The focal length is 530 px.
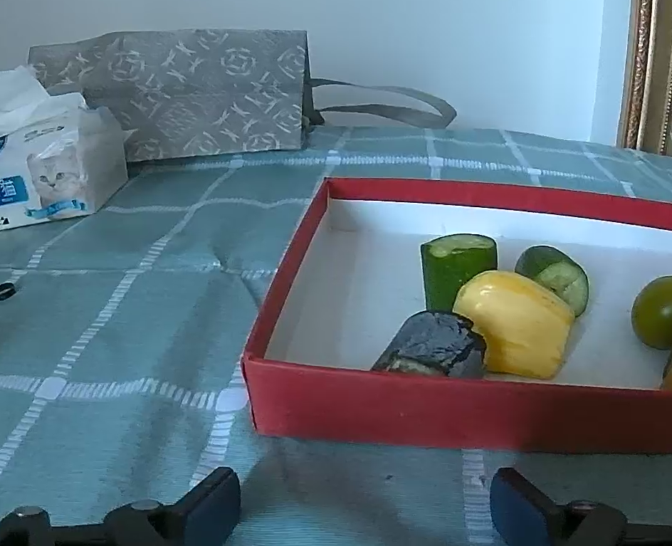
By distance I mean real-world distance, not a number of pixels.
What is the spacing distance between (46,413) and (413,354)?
0.152 meters

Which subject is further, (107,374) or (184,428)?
(107,374)

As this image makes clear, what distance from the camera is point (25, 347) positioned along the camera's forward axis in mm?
235

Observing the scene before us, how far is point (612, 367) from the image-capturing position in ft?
0.680

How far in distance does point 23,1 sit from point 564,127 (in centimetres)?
91.2

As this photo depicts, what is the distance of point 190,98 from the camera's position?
47.8 cm

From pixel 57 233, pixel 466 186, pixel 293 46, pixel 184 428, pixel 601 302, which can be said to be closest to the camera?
pixel 184 428

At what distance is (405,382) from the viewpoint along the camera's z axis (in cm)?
15.7

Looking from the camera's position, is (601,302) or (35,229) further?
(35,229)

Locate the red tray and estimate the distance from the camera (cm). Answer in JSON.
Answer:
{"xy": [579, 421], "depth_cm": 15.6}

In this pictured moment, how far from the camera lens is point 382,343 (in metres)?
0.227

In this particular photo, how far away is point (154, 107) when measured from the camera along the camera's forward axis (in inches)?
18.68

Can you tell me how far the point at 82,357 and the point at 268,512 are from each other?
0.421ft

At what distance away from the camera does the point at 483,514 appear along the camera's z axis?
0.148 meters

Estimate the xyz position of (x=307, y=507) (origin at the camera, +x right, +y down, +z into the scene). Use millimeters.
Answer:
(-10, 72, 153)

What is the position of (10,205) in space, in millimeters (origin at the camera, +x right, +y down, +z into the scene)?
(-266, -64, 377)

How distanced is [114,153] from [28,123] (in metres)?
0.087

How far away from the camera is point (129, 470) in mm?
166
